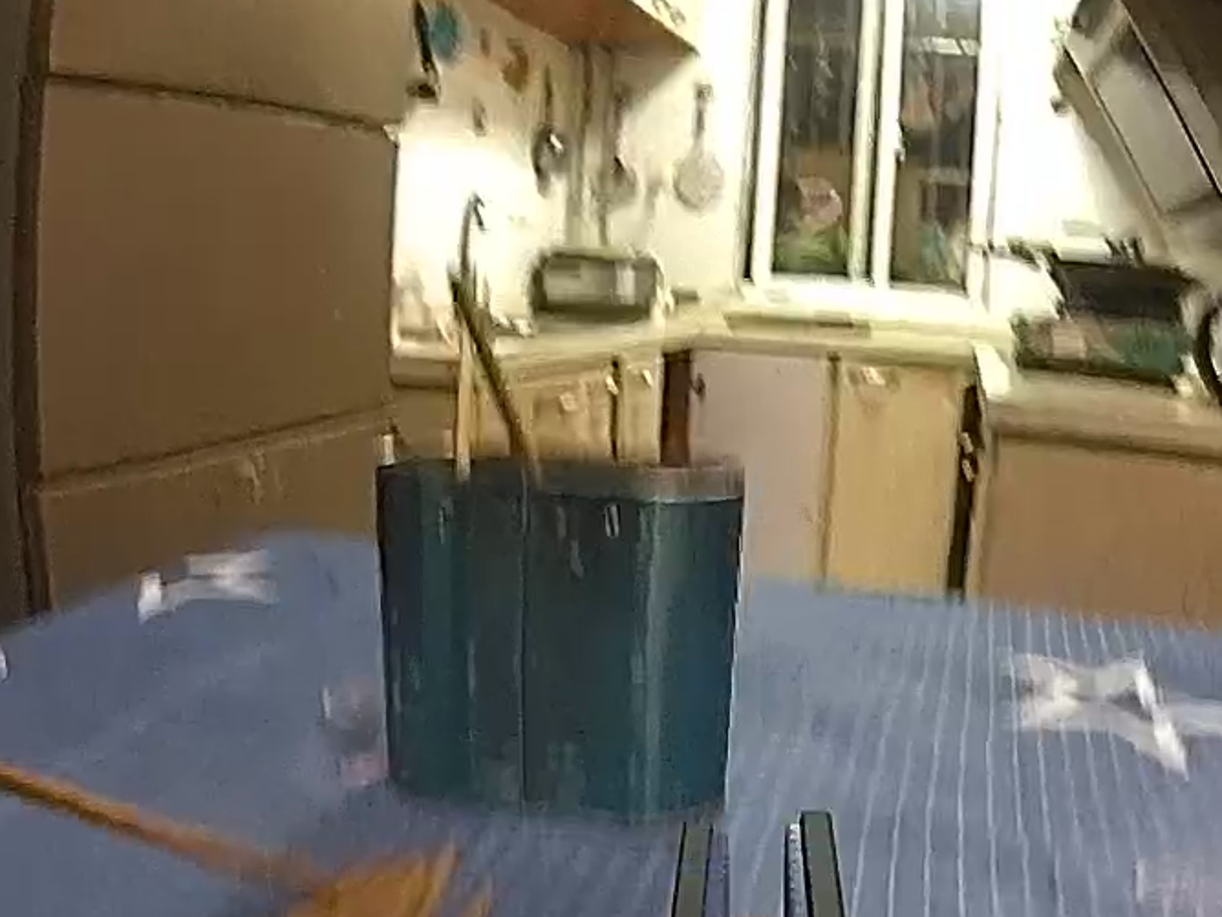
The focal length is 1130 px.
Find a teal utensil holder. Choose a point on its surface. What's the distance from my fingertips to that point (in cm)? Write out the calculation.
Where the fingertips would meet: pixel (756, 863), depth ~ 12.9 cm
Teal utensil holder: pixel (558, 643), depth ~ 42.5 cm
Forward = object depth - fingertip depth = 42.5 - 12.9 = 29.6 cm
Right of the fingertips ~ -7.3 cm
Down from the fingertips ~ -0.2 cm
Total distance = sqrt(forward**2 + right**2 + down**2) = sqrt(29.6**2 + (-7.3)**2 + (-0.2)**2) = 30.5 cm
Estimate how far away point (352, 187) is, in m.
1.189
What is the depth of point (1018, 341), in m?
2.245
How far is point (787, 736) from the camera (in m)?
0.538
